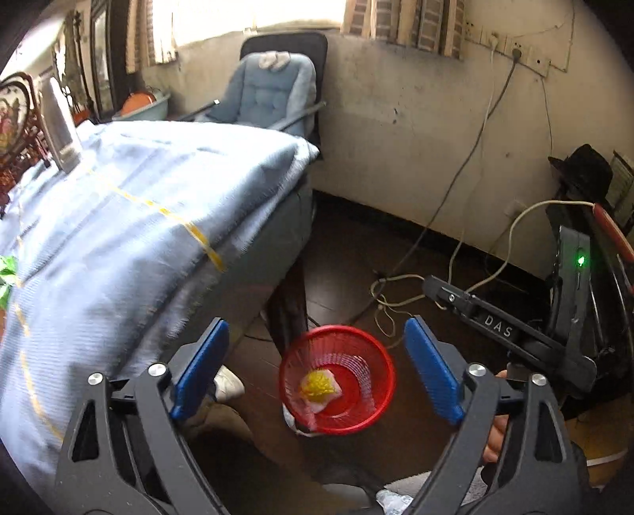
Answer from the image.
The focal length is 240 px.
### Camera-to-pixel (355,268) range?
roughly 42.0 inches

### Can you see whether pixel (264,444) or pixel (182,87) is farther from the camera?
pixel (182,87)

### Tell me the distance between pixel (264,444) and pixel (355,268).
roughly 31.6 inches

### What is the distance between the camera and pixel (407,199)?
roughly 39.8 inches

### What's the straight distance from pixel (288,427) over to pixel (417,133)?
roughly 44.7 inches

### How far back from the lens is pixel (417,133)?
roughly 30.9 inches

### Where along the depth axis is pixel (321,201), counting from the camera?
roughly 49.4 inches

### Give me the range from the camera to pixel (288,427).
roughly 25.6 inches

